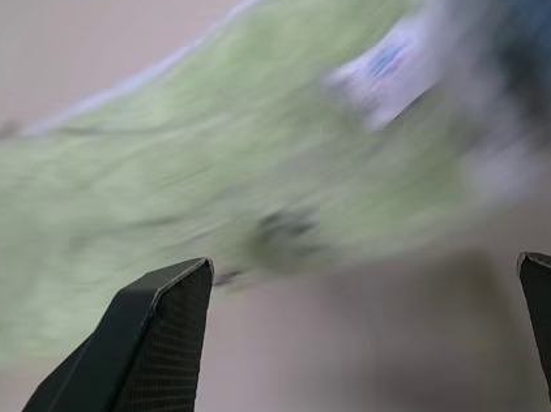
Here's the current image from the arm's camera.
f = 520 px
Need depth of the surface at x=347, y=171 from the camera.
about 134 millimetres
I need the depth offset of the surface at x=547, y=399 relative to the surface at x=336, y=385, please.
about -25 millimetres
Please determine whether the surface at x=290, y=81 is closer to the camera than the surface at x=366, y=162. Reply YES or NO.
NO
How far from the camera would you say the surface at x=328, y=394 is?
about 112 millimetres
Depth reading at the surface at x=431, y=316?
about 107 millimetres
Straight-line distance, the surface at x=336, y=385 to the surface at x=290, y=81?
about 94 millimetres
